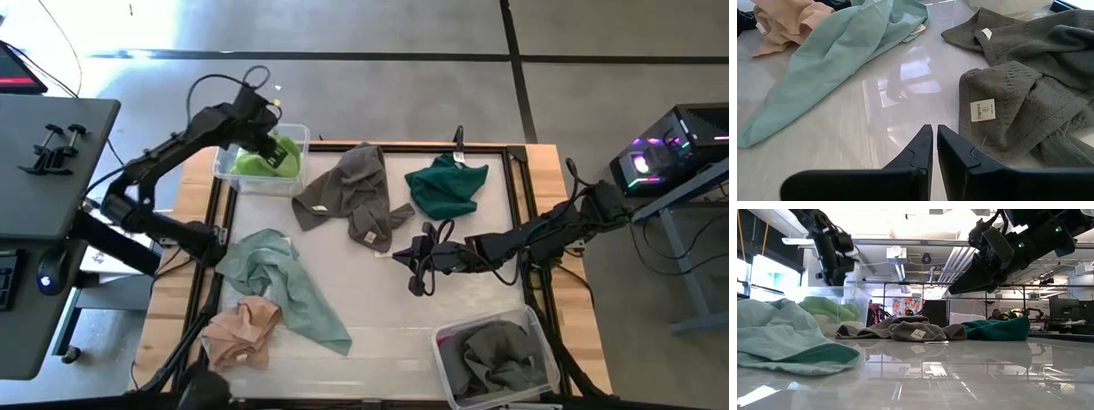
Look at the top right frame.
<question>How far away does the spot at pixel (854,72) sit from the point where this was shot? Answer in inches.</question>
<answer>11.7</answer>
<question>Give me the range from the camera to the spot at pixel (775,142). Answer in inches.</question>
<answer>8.8</answer>
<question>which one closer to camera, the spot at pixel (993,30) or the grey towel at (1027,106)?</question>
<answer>grey towel at (1027,106)</answer>
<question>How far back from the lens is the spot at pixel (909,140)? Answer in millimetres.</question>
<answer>214</answer>
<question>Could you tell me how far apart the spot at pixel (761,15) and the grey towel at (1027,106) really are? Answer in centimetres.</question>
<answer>48.3</answer>
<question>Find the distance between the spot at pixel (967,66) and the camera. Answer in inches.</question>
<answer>11.7</answer>
